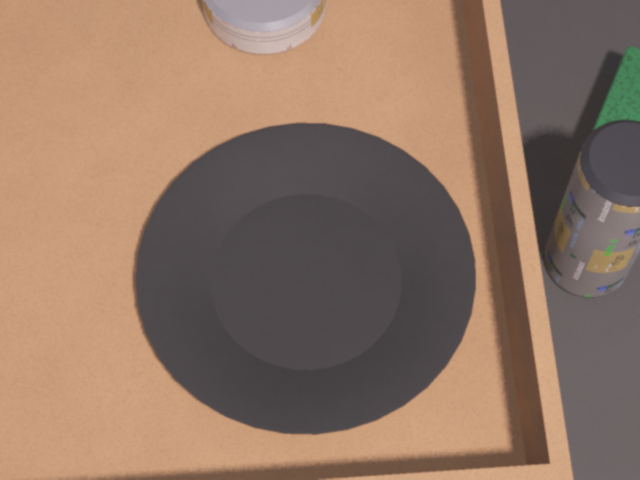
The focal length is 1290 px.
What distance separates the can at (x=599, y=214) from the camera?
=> 70.0 cm
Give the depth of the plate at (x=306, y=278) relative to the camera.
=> 79.9 cm
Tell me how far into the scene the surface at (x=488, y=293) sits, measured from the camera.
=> 79.8 cm
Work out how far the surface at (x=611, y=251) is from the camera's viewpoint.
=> 73.4 cm
